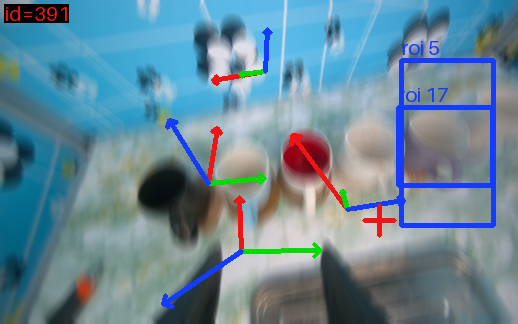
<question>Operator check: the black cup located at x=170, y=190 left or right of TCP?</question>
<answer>Should be left.</answer>
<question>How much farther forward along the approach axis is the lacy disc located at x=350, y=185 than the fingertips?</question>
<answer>8.9 inches.</answer>
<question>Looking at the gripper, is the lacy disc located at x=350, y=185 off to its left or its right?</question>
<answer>Right, no doubt.</answer>
